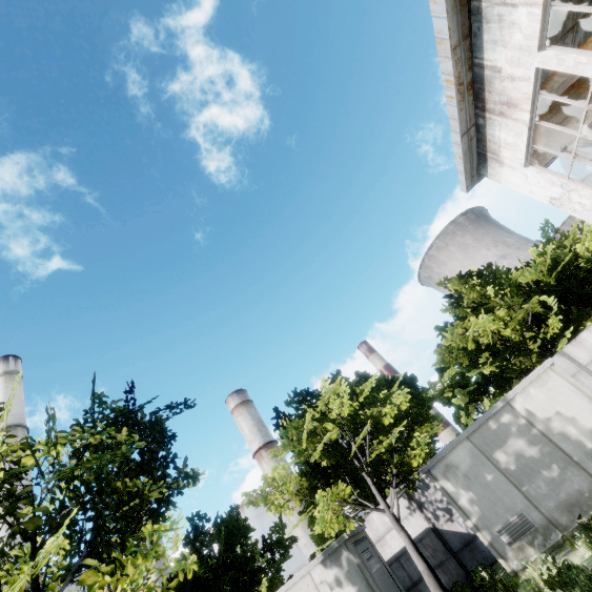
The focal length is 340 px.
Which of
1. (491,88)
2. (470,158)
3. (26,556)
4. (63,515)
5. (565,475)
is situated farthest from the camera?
(470,158)

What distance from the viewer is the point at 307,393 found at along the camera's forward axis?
11.4 metres

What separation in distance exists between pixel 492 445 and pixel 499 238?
3267 inches

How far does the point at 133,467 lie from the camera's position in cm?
950

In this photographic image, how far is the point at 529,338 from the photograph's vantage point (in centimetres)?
1534

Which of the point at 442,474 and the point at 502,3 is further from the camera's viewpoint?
the point at 442,474

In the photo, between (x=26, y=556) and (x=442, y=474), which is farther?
(x=442, y=474)

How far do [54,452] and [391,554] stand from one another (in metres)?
13.5

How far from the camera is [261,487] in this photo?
35.1 ft

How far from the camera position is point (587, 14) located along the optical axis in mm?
12021

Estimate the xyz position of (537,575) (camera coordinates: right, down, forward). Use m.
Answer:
(5.69, 6.64, 7.96)

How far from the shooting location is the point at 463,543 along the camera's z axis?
13.0 metres

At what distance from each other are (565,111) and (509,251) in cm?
7458

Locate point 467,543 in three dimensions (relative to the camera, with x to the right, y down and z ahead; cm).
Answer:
(660, 962, 1297)

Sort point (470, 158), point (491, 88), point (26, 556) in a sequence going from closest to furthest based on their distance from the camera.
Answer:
point (26, 556) < point (491, 88) < point (470, 158)

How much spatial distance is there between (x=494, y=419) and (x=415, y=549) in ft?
15.6

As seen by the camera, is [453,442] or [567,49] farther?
[453,442]

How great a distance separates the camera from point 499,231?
82.1 metres

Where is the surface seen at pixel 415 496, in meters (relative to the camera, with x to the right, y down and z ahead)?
(5.08, 8.64, 14.32)

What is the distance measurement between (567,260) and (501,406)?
33.2 feet

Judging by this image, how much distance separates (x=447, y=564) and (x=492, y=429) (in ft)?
21.1

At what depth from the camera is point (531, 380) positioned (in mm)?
11026

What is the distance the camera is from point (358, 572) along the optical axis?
11.0 meters
